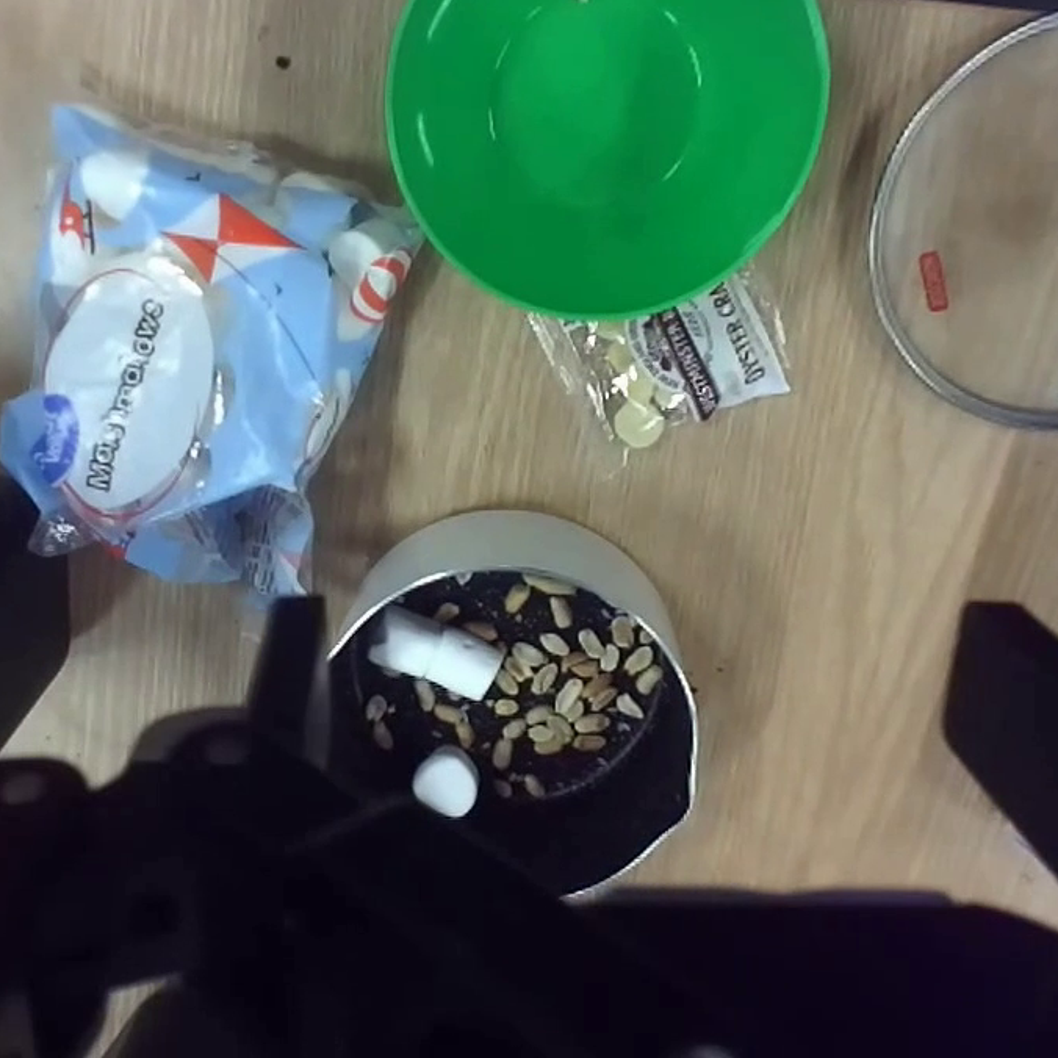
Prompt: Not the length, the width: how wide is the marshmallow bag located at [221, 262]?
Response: 0.131 m or so.

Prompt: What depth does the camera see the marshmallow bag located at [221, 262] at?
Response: Its depth is about 0.443 m.

